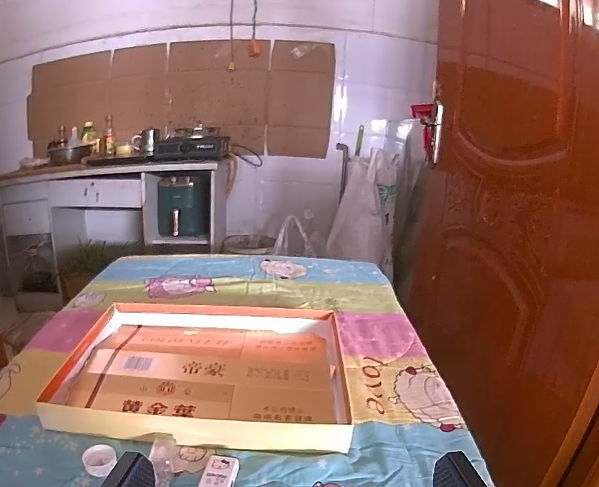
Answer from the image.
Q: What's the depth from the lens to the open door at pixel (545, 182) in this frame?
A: That's 64.9 cm.
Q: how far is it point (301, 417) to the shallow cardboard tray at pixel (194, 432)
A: Around 10.8 cm.
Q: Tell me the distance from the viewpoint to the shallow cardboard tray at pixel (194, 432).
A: It's about 33.1 cm away.
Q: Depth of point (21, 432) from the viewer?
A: It's 32.4 cm away.
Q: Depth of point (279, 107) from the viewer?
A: Somewhere near 226.7 cm.
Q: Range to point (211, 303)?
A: I'd estimate 63.9 cm.
